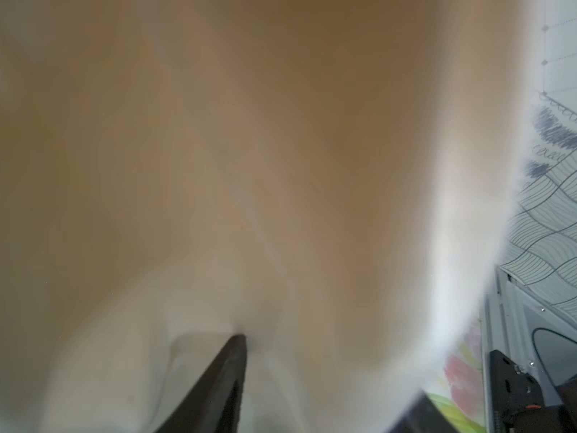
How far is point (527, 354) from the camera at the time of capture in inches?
14.01

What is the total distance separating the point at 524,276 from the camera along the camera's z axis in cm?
46.5

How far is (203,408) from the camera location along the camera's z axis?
6.5cm

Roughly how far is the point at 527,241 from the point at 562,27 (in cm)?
32.8

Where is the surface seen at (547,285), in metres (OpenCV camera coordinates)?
(0.517, 0.129, 0.449)

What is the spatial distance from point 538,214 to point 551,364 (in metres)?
0.231

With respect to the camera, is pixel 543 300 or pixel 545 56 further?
pixel 543 300

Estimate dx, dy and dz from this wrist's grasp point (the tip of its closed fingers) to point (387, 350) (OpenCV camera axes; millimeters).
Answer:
(69, 47, 86)

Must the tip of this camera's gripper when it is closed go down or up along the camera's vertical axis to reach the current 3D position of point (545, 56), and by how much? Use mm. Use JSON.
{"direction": "up", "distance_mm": 264}

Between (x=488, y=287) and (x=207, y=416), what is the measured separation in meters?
0.544

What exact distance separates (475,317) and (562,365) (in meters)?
0.167

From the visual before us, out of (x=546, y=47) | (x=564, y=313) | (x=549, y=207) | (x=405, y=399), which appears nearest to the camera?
(x=405, y=399)

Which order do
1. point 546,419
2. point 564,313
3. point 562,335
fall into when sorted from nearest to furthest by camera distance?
1. point 546,419
2. point 562,335
3. point 564,313

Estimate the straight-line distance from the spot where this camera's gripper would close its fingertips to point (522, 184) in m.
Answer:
0.519

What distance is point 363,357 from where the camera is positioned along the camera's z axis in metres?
0.134

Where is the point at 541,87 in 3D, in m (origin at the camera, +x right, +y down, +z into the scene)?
(0.380, -0.182, 0.333)

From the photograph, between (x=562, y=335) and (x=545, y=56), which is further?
(x=562, y=335)

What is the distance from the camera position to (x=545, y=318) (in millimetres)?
430

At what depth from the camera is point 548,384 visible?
1.099 ft

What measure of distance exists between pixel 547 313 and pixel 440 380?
1.165ft

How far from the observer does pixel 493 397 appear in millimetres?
292

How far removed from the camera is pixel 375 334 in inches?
5.62

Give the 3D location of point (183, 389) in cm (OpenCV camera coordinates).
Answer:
(-5.0, 7.9, 12.4)

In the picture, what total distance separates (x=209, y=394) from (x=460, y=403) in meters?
0.348

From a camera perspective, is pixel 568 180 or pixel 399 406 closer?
pixel 399 406

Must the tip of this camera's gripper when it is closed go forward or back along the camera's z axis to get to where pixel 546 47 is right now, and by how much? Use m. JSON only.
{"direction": "forward", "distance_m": 0.218}

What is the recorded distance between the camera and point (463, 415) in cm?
27.0
